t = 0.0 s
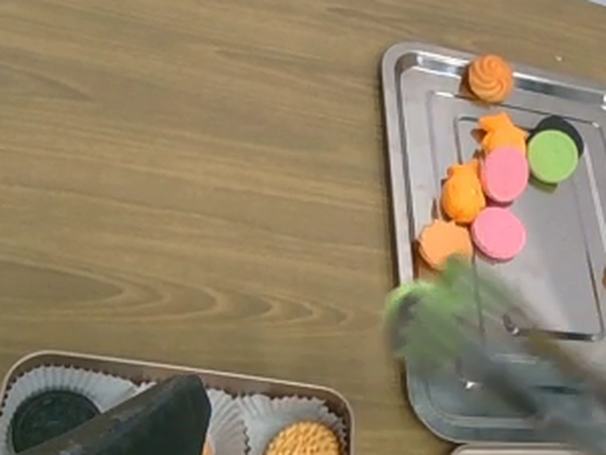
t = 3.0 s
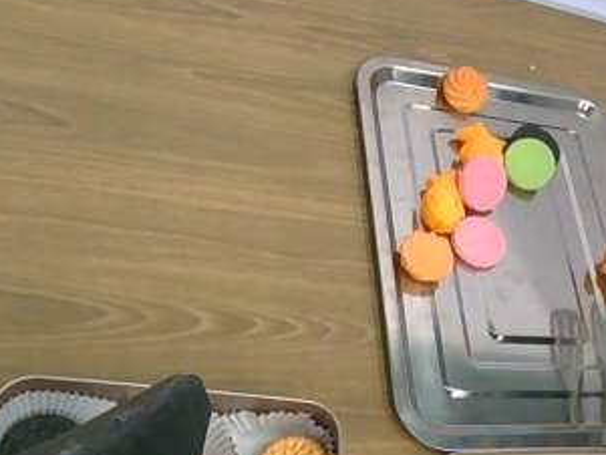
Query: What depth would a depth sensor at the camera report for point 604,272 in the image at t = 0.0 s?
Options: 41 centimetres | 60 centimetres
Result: 60 centimetres
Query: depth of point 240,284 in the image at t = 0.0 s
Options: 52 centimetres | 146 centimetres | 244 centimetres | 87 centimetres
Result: 52 centimetres
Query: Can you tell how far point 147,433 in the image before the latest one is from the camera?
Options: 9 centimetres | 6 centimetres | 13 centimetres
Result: 13 centimetres
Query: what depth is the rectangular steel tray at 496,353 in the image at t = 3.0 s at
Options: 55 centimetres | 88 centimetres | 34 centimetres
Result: 55 centimetres
